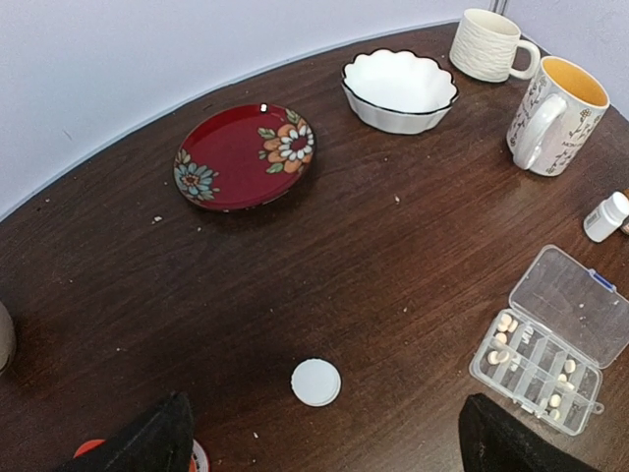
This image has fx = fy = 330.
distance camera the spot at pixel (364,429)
Somewhere near 9.0 in.
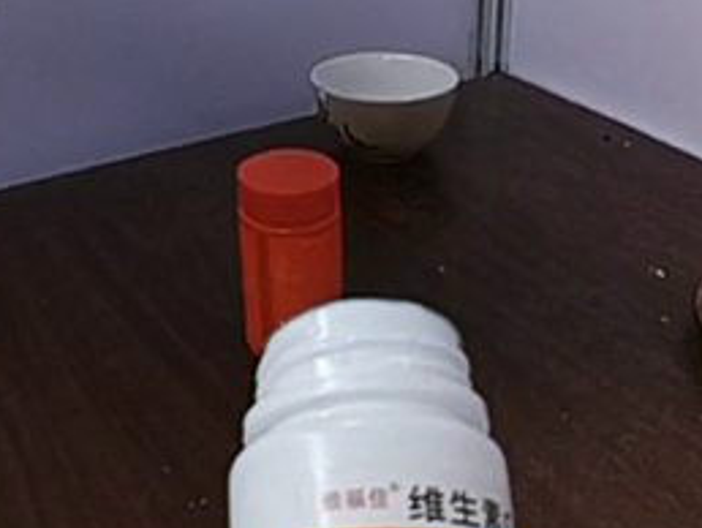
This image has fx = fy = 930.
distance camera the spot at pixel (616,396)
Somewhere near 18.6 in.
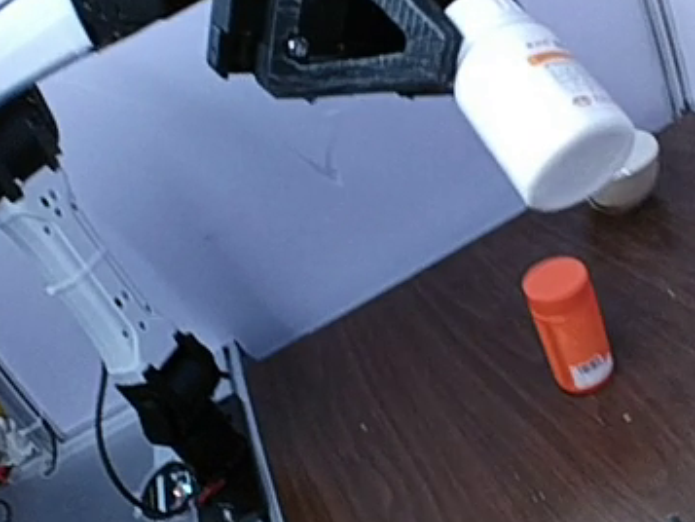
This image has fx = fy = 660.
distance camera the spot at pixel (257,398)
Somewhere near 28.6 in.
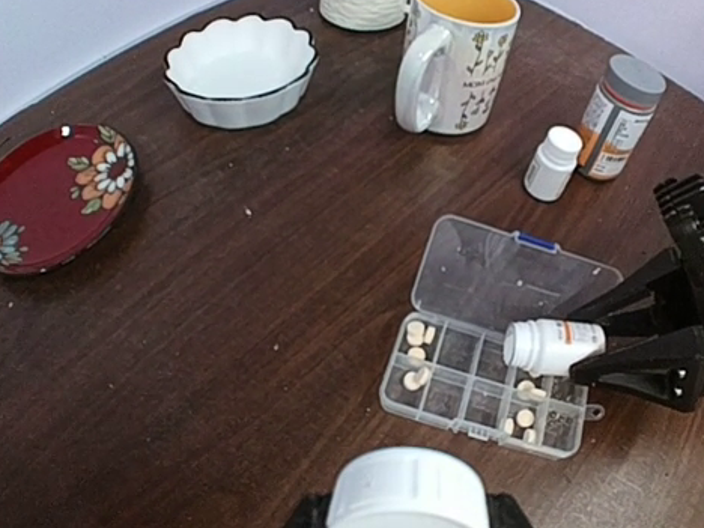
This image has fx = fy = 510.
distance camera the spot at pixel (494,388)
Somewhere near 11.8 in.
